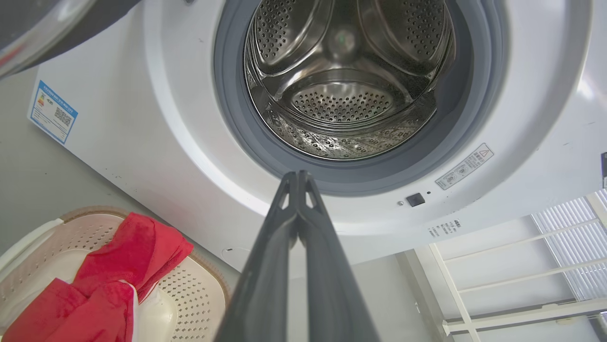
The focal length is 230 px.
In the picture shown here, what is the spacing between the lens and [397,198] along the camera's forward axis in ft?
1.242

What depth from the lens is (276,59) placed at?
2.163ft

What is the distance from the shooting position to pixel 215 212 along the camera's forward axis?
448 mm

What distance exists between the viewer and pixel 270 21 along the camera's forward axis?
60.4 centimetres

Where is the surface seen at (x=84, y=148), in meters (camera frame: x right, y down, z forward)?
(-0.387, -0.030, 0.405)

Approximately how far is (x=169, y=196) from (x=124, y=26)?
290 mm

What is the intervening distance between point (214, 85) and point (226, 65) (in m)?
0.036

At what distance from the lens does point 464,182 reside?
1.109ft

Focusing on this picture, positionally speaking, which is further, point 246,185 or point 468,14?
point 246,185

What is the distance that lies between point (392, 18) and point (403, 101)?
22.4cm

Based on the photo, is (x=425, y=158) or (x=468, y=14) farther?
(x=425, y=158)

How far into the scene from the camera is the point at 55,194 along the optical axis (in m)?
0.396

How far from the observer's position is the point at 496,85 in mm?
255

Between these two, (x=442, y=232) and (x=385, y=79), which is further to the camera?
(x=385, y=79)

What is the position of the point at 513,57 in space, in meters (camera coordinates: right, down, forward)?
(0.224, -0.114, 0.236)

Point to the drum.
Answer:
(341,99)

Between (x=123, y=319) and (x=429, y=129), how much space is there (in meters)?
0.506

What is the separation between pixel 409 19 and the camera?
0.544 m
